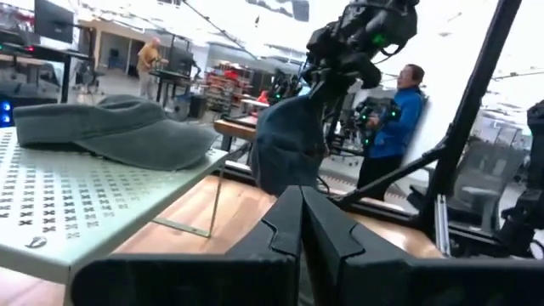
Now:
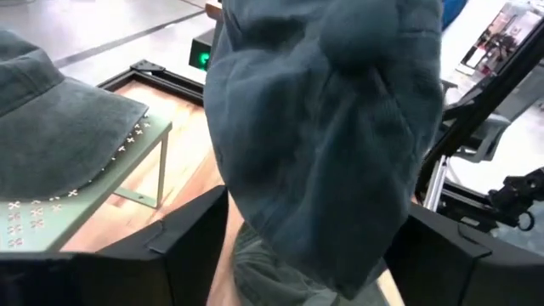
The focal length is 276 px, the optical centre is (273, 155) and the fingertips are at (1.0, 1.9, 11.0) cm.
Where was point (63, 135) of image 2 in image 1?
[179, 137]
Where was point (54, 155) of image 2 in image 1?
[175, 147]
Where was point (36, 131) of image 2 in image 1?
[165, 134]
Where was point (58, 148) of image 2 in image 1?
[177, 143]
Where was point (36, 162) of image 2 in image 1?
[165, 150]
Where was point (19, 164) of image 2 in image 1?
[157, 150]
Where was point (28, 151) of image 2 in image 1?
[161, 144]
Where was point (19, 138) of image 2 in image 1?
[156, 136]
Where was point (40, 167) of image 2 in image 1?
[168, 152]
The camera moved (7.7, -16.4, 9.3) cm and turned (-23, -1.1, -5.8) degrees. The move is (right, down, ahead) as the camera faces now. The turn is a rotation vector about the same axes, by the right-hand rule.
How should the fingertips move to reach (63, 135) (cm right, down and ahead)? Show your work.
Match in image 1: (179, 137)
Lens distortion: small
With the camera's turn undone = (179, 137) rotated by (23, 1.1, 5.8) degrees = (182, 6)
Parallax in y = 6 - 135 = -129 px
Pixels from centre = 6 - 155 = -149 px
Depth = (focal length × move down - pixels from centre × move ahead) / parallax = (276 × (-16.4) - (-149) × 9.3) / (-129) = (-4526.4 - (-1385.7)) / (-129) = -3140.7 / (-129) = 24.3 cm
Right of the camera ≈ -18.8 cm
Down from the camera ≈ -1.8 cm
Offset = (right, down, depth) - fingertips = (-18.8, -1.8, 24.3) - (1.0, 1.9, 11.0) = (-19.8, -3.7, 13.3) cm
Would closing now pinch that exact spot? no
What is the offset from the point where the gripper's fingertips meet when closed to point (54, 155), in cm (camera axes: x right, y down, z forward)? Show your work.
Match in image 1: (175, 147)
Lens distortion: small
With the camera's turn undone = (175, 147) rotated by (23, 1.1, 5.8) degrees = (178, 18)
Parallax in y = 18 - 155 = -137 px
Pixels from centre = 18 - 155 = -137 px
Depth = (focal length × move down - pixels from centre × move ahead) / parallax = (276 × (-16.4) - (-137) × 9.3) / (-137) = (-4526.4 - (-1274.1)) / (-137) = -3252.3 / (-137) = 23.7 cm
Right of the camera ≈ -19.1 cm
Down from the camera ≈ 0.1 cm
Offset = (right, down, depth) - fingertips = (-19.1, 0.1, 23.7) - (1.0, 1.9, 11.0) = (-20.1, -1.8, 12.7) cm
Would closing now pinch that exact spot? no
